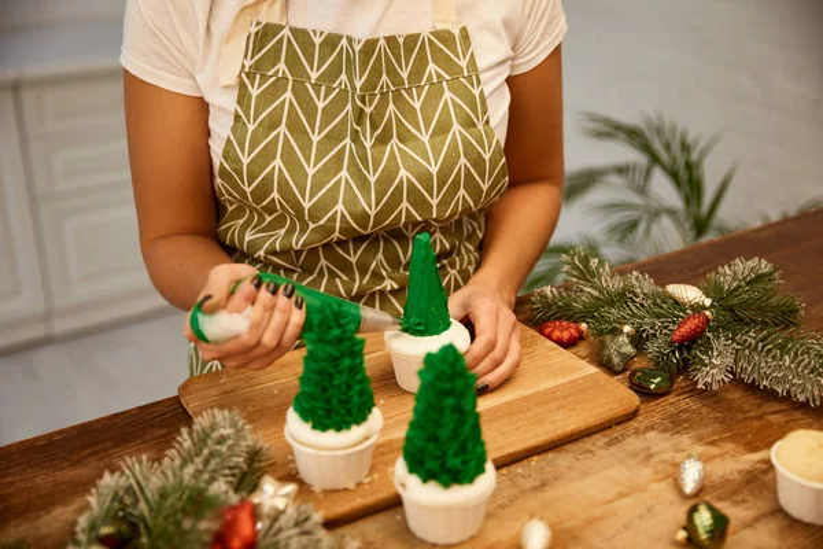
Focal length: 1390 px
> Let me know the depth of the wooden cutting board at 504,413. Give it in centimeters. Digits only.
137.1
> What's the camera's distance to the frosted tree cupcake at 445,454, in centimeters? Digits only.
116.0
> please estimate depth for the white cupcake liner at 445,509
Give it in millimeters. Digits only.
1160
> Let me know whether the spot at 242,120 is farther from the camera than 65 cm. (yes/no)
yes
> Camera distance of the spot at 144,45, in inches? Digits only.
61.4
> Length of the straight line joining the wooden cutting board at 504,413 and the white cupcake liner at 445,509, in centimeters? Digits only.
22.8
